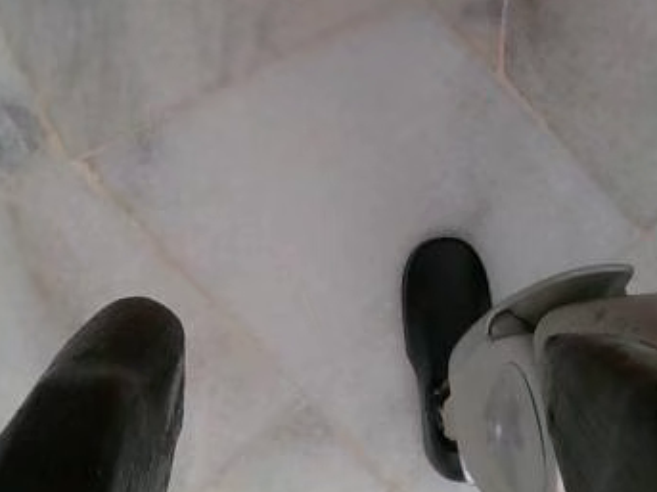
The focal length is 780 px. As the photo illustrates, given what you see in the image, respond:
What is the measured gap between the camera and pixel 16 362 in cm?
66.1

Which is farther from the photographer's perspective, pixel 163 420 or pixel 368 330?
pixel 368 330

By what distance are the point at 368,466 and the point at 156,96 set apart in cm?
35.3

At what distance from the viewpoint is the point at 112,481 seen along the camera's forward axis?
6.8 centimetres

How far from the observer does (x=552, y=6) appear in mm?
632

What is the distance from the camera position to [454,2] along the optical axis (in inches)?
24.97

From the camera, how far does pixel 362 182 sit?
0.641m

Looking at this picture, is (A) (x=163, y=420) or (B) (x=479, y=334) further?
(B) (x=479, y=334)

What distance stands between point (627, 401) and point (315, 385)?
0.574m

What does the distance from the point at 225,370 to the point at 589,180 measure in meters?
0.335

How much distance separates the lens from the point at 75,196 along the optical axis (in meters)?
0.653

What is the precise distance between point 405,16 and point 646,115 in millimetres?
207

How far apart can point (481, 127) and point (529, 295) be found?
327mm

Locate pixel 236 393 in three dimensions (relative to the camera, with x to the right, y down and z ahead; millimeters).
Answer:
(-78, 125, 650)

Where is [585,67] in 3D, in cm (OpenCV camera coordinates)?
(20.3, -14.0, 63.3)

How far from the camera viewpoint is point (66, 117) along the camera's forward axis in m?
0.651

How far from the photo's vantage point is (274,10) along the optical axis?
64.0 centimetres

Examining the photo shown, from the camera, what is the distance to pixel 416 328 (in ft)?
2.035

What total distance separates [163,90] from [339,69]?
5.71 inches

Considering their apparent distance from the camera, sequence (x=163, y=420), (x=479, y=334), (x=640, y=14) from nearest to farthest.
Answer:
(x=163, y=420) < (x=479, y=334) < (x=640, y=14)

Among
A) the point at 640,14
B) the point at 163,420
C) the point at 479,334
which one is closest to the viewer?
the point at 163,420

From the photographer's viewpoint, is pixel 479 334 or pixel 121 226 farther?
pixel 121 226

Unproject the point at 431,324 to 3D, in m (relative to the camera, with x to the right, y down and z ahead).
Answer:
(0.081, 0.063, 0.615)
